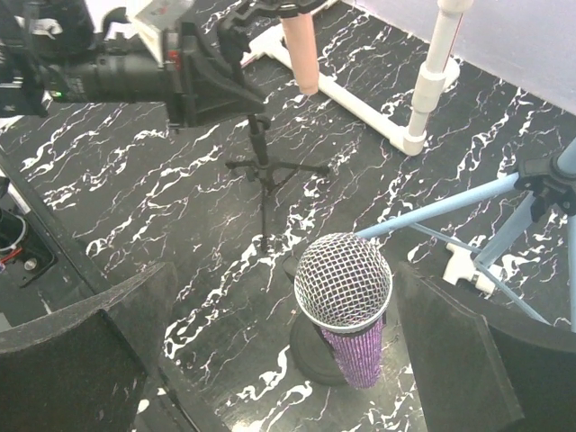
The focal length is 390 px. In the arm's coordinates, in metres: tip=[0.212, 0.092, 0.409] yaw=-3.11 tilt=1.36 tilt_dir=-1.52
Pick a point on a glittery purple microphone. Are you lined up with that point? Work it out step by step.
Glittery purple microphone: at (343, 281)
Going straight down, the gripper lands at: (299, 309)
Gap right in the image: about 0.023 m
Gap up in the image: about 0.007 m
Image right, in the arm's axes = (cos(yaw), sin(yaw)) = (cos(-3.11), sin(-3.11)) = (-1.000, -0.032)
Image up, in the arm's axes = (-sin(yaw), cos(yaw)) = (0.032, -1.000)
Move = gap right * image right + gap up * image up = 0.023 * (-1.000, -0.032) + 0.007 * (0.032, -1.000) = (-0.023, -0.008) m
Target = tip + move = (0.212, 0.092) + (-0.023, -0.008) = (0.189, 0.084) m
Length of the move = sqrt((-0.023)^2 + (-0.008)^2) = 0.024 m
Lined up (within 0.02 m)? 0.024 >= 0.02, so no
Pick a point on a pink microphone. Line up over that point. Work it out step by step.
Pink microphone: at (298, 24)
Going straight down, the gripper lands at: (299, 309)
Gap right in the image: about 0.002 m
Gap up in the image: about 0.312 m
Image right, in the arm's axes = (cos(yaw), sin(yaw)) = (cos(-3.11), sin(-3.11)) = (-1.000, -0.032)
Image up, in the arm's axes = (-sin(yaw), cos(yaw)) = (0.032, -1.000)
Move = gap right * image right + gap up * image up = 0.002 * (-1.000, -0.032) + 0.312 * (0.032, -1.000) = (0.008, -0.312) m
Target = tip + move = (0.212, 0.092) + (0.008, -0.312) = (0.220, -0.220) m
Length of the move = sqrt(0.008^2 + (-0.312)^2) = 0.312 m
Lined up before moving (within 0.02 m)? 0.312 >= 0.02, so no
